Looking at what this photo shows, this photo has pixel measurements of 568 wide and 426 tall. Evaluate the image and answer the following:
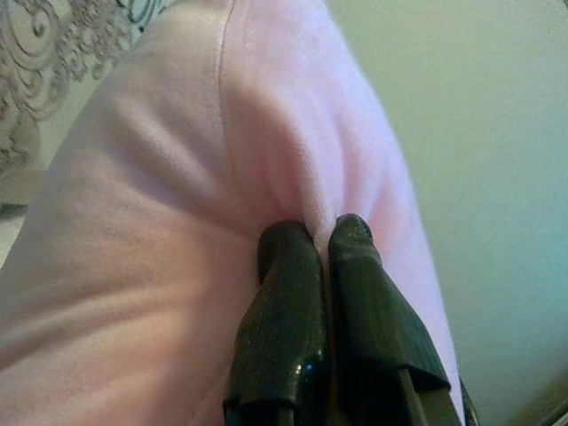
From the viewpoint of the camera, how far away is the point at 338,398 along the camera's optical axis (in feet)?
0.212

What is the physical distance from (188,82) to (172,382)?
0.076 m

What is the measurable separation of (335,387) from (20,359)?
0.071 metres

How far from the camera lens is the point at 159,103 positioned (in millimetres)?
99

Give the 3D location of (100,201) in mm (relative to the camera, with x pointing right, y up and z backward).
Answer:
(-48, 4, -93)

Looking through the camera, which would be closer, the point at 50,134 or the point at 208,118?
the point at 208,118

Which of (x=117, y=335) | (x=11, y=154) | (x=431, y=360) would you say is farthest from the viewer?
(x=11, y=154)

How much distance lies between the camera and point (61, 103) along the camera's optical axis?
32.6 cm

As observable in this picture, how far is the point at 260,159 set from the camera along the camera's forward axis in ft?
0.313

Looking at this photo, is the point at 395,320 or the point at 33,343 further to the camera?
the point at 33,343

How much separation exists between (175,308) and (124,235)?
2.3 centimetres

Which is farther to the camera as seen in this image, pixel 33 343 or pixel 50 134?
pixel 50 134

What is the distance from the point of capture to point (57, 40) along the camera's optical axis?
28.5cm

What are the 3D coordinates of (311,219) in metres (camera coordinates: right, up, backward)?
(0.006, -0.001, -0.089)

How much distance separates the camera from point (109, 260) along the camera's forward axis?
90 mm

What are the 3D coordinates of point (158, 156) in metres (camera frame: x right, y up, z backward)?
(-0.035, 0.016, -0.098)

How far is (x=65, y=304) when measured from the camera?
8.6cm

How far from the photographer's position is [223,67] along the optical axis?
10.0 cm

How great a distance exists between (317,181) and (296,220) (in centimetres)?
1.2

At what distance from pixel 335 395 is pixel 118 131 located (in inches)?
3.39

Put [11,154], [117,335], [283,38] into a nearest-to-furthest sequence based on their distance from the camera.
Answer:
[117,335]
[283,38]
[11,154]

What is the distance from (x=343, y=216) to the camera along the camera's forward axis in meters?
0.094

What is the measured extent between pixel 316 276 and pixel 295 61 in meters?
0.067
